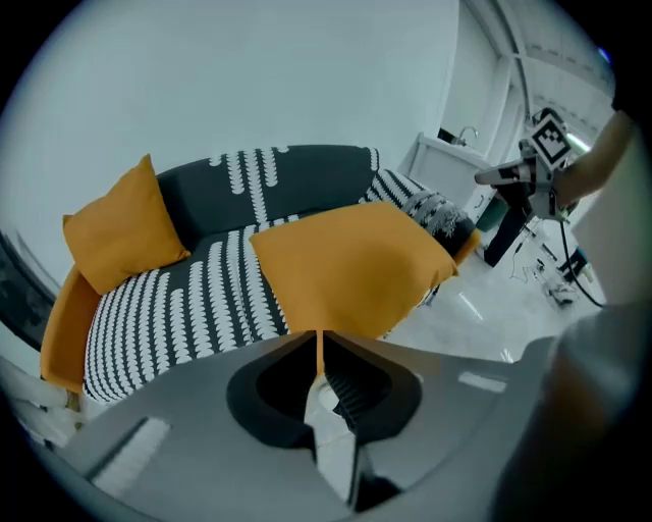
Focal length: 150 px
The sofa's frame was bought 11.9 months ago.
Question: Where along the depth axis is the spot at 452,221, counting from the camera?
Answer: Roughly 46.3 cm.

Question: Camera distance of the spot at 373,168?
Answer: I'd say 71.4 cm.

Question: For this image, determine the depth of the dark backrest at pixel 296,179.
Answer: 60.3 cm.

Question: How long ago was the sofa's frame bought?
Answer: 11.9 months ago

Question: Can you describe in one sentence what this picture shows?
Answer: A fisheye view from a gripper shows a sofa with a black-and-white patterned cover and two mustard-yellow cushions against a white wall, with another handheld gripper device at the right.

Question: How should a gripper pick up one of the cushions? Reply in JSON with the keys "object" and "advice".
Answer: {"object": "cushion", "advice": "Pinch a corner or edge firmly, since it is soft, and lift slowly so it does not slip or pull the sofa cover along."}

Question: distance camera the spot at 212,349
Answer: Its depth is about 27.7 cm.

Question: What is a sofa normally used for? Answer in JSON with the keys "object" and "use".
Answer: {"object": "sofa", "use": "sitting or lounging on"}

